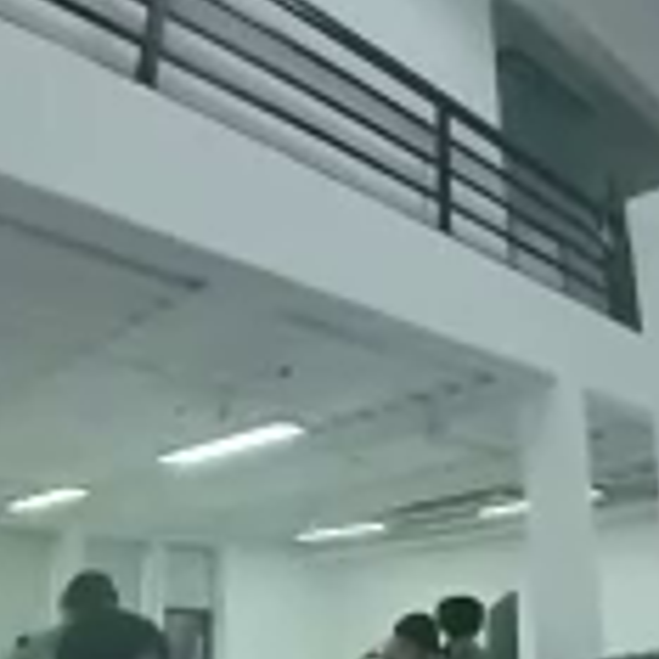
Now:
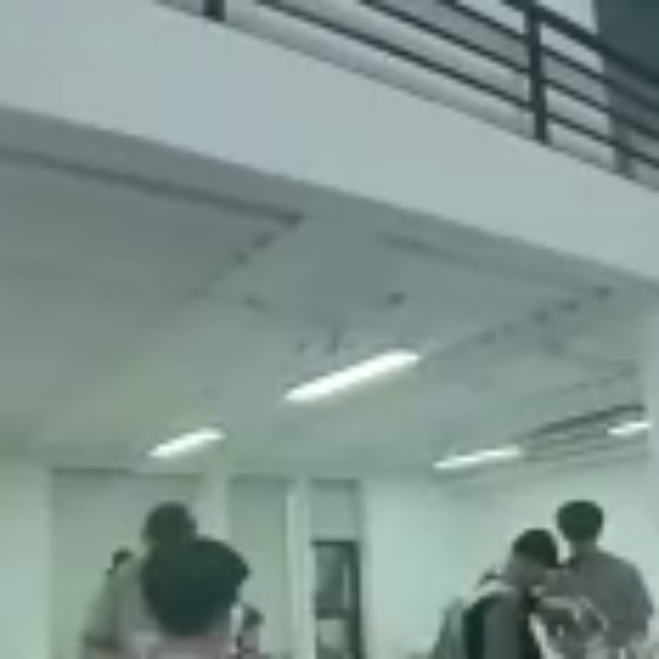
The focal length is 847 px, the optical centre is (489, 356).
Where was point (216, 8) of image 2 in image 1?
[148, 72]
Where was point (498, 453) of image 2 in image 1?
[362, 528]
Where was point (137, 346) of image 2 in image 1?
[16, 397]
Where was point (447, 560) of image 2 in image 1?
[302, 634]
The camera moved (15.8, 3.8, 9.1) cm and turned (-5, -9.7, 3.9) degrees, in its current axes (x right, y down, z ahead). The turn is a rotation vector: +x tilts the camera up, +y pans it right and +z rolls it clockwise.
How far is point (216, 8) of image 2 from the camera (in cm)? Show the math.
In image 1: (148, 72)
Lens distortion: too large to triangulate
Estimated depth ~ 280.1 cm
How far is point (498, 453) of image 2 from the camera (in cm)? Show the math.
In image 1: (362, 528)
Lens distortion: small
With the camera's turn undone = (362, 528) rotated by (5, 9.7, -3.9) degrees = (516, 454)
Disparity in x = 516 - 498 = 18 px
Pixels from centre = 516 - 489 = 27 px
Depth = (focal length * move right - pixels from centre * move ahead) / disparity = (847 * 15.8 - 27 * 9.1) / 18 = (13382.6 - 245.7) / 18 = 13136.9 / 18 = 729.8 cm
